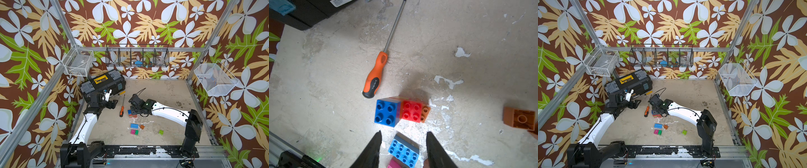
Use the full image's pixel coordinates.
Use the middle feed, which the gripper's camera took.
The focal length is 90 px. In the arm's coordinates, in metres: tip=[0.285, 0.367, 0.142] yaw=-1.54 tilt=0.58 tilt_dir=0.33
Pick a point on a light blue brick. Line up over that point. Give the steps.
Light blue brick: pixel (403, 152)
Spot straight below the gripper: (411, 118)
Gap right in the picture: about -0.022 m
Gap up in the picture: about -0.079 m
Picture right, in the arm's axes = (cos(yaw), sin(yaw)) = (cos(-1.54), sin(-1.54)) = (0.031, -1.000)
Picture up, in the arm's axes = (-sin(yaw), cos(yaw)) = (1.000, 0.031)
Move = gap right * picture right + gap up * picture up = -0.022 * (0.031, -1.000) + (-0.079) * (1.000, 0.031) = (-0.080, 0.020) m
Target = tip + move = (0.285, 0.367) + (-0.080, 0.020) = (0.205, 0.387) m
Length of the move = sqrt((-0.080)^2 + 0.020^2) = 0.082 m
Already lined up (within 0.02 m)? 0.082 >= 0.02, so no
